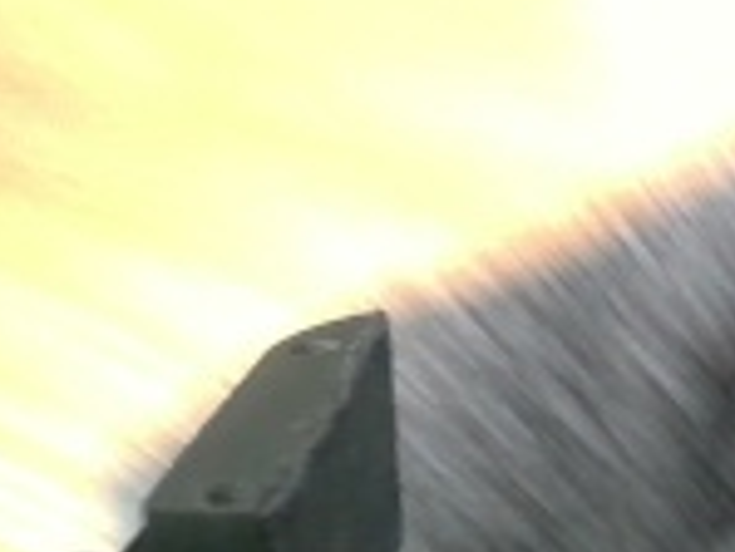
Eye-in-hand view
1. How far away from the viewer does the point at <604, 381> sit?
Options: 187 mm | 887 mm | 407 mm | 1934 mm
187 mm
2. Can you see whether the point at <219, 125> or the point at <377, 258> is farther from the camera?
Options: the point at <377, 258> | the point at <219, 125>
the point at <219, 125>
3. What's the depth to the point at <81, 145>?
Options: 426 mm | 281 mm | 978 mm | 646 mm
281 mm
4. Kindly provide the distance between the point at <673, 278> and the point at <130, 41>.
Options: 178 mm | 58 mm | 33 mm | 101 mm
178 mm
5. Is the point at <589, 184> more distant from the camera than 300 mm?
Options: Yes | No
No
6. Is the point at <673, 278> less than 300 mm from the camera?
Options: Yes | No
Yes
